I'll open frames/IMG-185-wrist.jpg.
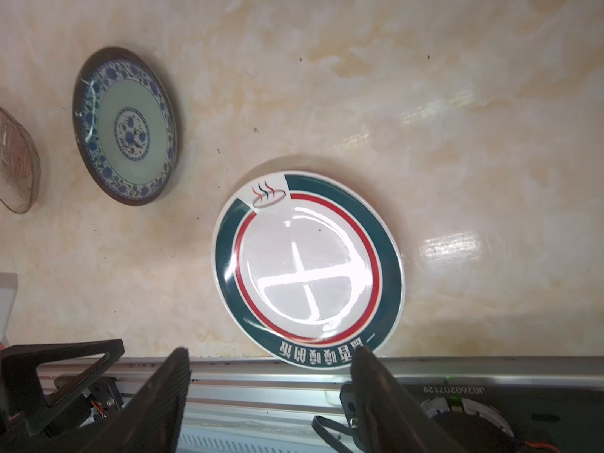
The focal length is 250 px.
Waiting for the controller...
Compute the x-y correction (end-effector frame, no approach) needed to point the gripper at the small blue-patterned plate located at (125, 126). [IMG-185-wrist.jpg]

Left: 6.3 inches and up: 1.7 inches

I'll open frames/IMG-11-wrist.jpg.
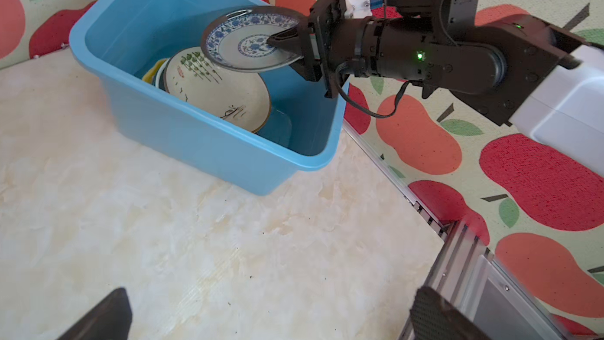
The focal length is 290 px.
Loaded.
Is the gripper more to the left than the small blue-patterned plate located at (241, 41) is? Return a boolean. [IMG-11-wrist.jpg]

False

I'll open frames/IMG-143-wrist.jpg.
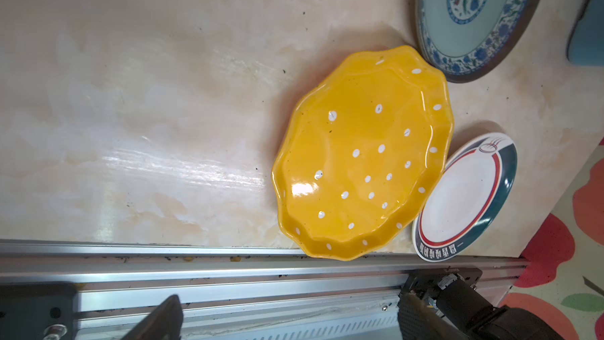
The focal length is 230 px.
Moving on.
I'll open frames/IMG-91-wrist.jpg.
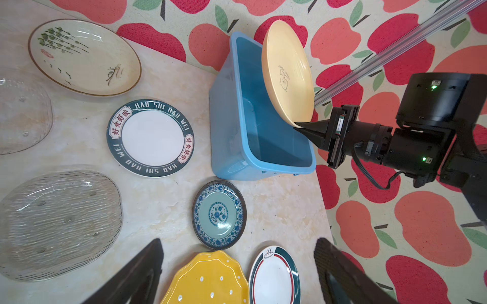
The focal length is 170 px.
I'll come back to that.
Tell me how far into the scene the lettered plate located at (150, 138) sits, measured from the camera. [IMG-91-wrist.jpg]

Approx. 15.6 inches

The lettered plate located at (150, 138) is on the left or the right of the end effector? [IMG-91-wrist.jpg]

Left

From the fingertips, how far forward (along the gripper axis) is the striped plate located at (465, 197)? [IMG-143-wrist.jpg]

Approx. 8.3 inches

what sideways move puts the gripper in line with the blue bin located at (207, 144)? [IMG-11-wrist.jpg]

Left: 3.4 inches

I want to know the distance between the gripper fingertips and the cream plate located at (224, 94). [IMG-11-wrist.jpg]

Approx. 16.9 inches

